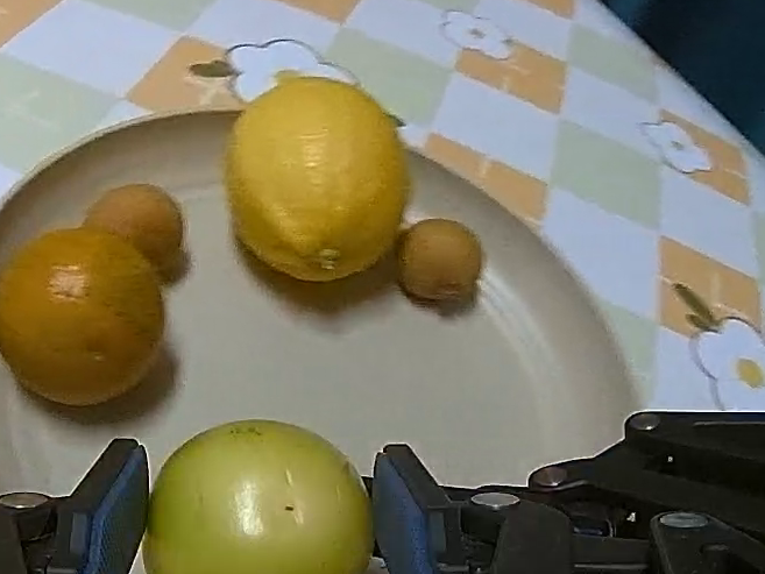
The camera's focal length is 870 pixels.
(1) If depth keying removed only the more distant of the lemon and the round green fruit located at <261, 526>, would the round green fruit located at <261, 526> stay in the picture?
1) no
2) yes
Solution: 2) yes
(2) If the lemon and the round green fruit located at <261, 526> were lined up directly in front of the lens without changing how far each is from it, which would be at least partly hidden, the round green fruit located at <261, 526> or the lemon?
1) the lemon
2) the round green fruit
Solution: 1) the lemon
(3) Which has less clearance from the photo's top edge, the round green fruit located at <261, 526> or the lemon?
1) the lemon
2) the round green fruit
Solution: 1) the lemon
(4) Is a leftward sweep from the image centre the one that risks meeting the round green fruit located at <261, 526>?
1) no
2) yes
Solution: 2) yes
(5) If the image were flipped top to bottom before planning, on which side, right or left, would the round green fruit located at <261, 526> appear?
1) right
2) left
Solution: 2) left
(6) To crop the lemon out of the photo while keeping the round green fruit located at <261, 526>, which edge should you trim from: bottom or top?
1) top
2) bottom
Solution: 1) top
